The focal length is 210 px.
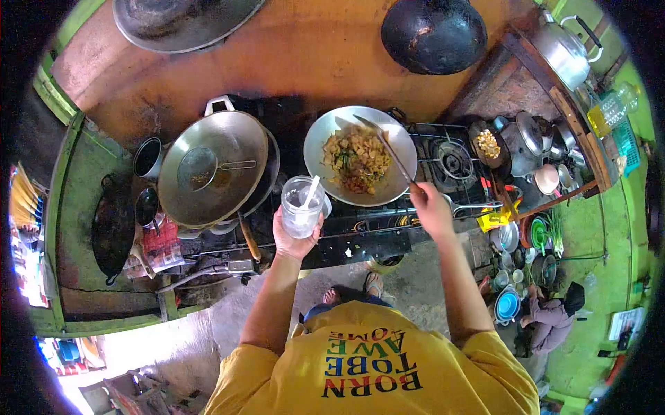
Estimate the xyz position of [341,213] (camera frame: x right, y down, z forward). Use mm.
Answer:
(14, 36, 692)

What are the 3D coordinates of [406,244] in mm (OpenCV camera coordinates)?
(273, 166, 800)

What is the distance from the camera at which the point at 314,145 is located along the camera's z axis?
641mm

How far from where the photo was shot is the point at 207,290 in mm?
1138

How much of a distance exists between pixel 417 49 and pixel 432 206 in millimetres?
398

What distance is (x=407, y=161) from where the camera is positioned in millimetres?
649

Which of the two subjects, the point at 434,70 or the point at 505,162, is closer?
the point at 434,70

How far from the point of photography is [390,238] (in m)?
0.775

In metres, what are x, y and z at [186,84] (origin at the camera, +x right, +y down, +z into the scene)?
(-0.492, -0.387, 0.484)

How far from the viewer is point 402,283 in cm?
131.6

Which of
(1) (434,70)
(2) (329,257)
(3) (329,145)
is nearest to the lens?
(1) (434,70)

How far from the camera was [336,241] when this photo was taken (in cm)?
74.4

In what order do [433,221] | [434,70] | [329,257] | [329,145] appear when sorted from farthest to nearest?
[329,257], [329,145], [434,70], [433,221]

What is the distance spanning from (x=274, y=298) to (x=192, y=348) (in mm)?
1685

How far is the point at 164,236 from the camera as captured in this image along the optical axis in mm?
566

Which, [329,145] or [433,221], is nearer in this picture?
[433,221]

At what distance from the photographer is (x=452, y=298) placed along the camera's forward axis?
1.158 ft

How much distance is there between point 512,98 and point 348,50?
0.916 m

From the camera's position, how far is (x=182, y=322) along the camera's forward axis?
1.193 meters

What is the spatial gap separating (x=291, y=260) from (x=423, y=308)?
4.030 feet

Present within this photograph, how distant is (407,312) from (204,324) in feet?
5.159

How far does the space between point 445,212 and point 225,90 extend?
0.714 metres

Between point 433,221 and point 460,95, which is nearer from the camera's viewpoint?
point 433,221
